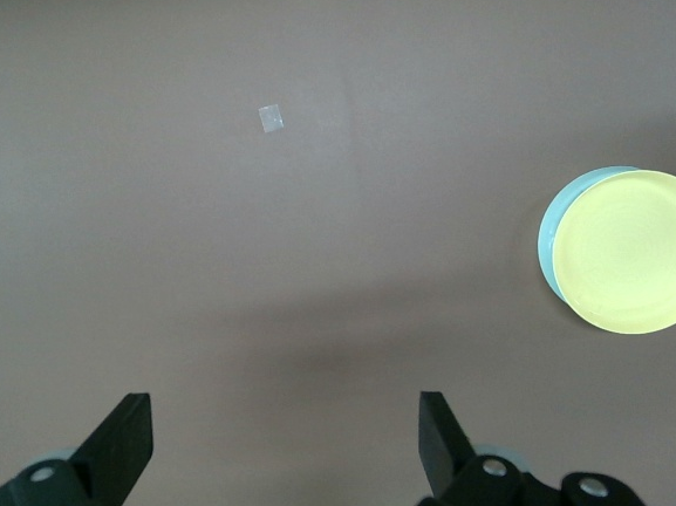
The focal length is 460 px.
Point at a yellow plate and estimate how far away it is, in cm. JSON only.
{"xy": [619, 250], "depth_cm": 52.4}
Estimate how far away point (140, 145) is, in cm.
55.4
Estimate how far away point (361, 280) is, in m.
0.56
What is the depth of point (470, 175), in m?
0.54
